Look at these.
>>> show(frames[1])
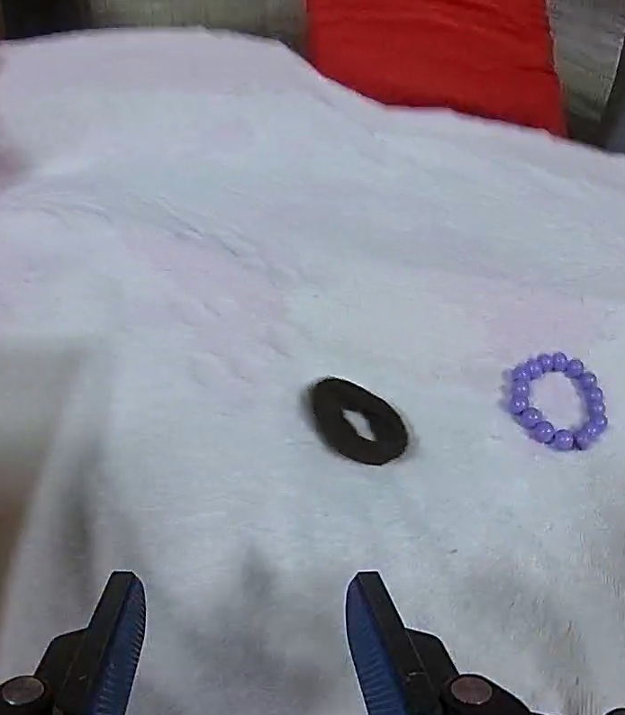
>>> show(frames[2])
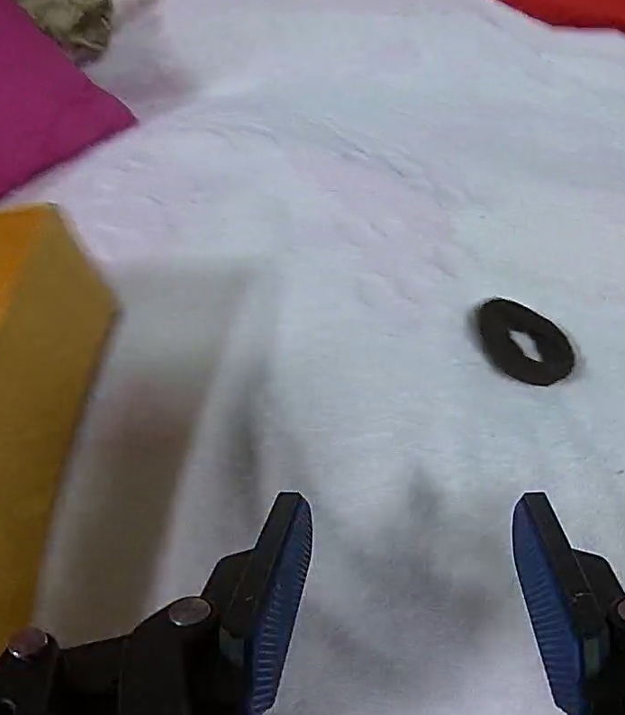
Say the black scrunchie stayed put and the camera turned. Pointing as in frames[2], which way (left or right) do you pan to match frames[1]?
right
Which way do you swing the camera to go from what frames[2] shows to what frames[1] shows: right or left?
right
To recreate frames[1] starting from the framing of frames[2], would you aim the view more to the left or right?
right
